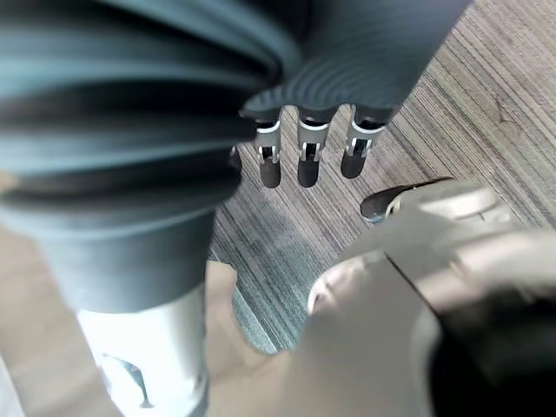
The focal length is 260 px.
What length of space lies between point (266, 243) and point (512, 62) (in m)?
0.578

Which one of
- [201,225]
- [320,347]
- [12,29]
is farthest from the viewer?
[320,347]

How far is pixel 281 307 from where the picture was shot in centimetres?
61.4

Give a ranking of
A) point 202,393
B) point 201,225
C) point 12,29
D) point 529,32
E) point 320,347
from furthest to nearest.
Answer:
point 529,32
point 320,347
point 202,393
point 201,225
point 12,29

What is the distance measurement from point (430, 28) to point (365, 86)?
2.1 centimetres

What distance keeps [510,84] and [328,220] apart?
40.1 centimetres

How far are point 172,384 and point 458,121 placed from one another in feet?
1.989

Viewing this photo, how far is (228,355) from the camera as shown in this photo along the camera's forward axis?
323mm

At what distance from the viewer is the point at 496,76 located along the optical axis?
46.3 cm

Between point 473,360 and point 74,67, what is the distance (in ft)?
0.445

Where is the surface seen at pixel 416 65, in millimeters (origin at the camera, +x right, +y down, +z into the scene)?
(43, -46, 78)

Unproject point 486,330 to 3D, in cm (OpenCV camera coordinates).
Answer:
(7.8, 4.1, 9.5)

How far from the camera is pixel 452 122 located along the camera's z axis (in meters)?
0.495

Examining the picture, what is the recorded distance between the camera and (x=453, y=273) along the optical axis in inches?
4.21

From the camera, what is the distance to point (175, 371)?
0.248 ft

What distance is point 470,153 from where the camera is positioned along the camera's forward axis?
0.480 meters

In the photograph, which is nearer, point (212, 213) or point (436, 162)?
point (212, 213)

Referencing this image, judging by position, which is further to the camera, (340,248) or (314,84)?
(340,248)

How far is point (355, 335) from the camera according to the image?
0.339 ft

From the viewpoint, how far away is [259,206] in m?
0.629

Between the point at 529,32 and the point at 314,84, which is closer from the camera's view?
the point at 314,84

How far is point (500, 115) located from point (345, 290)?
21.60 inches

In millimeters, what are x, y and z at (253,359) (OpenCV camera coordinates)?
(-23, 181, 338)
